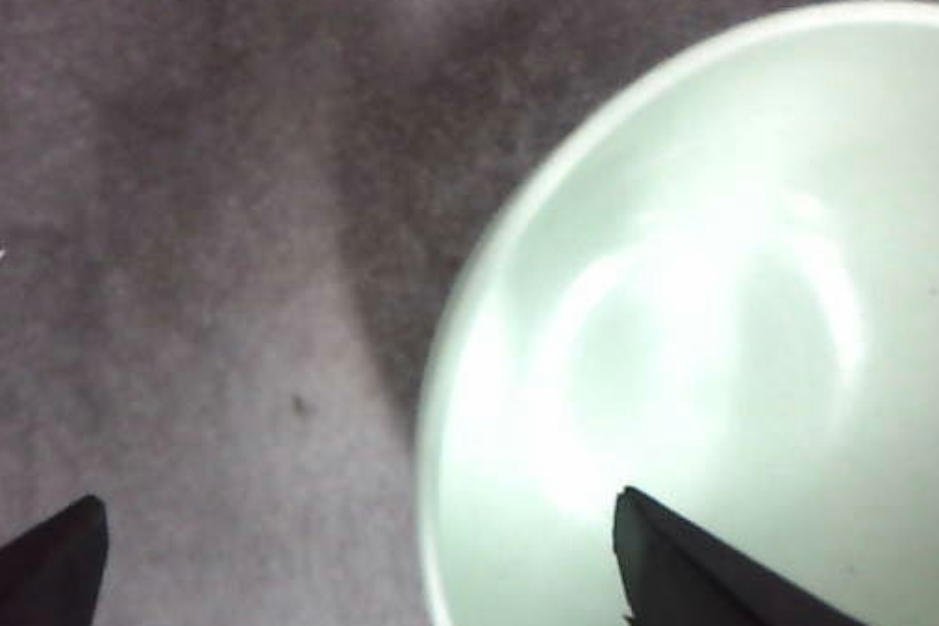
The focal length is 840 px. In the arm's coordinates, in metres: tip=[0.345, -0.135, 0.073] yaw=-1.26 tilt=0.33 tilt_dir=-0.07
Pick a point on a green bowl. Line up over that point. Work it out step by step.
Green bowl: at (693, 317)
Where the gripper would land: (338, 445)
Offset right in the picture ≈ 0.071 m
Offset up in the picture ≈ 0.026 m
Picture right, in the arm's axes = (cos(yaw), sin(yaw)) = (cos(-1.26), sin(-1.26)) = (0.306, -0.952)
Picture up, in the arm's axes = (-sin(yaw), cos(yaw)) = (0.952, 0.306)
Move = offset right · picture right + offset up · picture up = 0.071 · (0.306, -0.952) + 0.026 · (0.952, 0.306) = (0.046, -0.060) m
Target = tip + move = (0.345, -0.135) + (0.046, -0.060) = (0.391, -0.195) m
Length of the move = √(0.046² + (-0.060)²) = 0.076 m
Lined up before the move (within 0.02 m)? 0.076 ≥ 0.02, so no
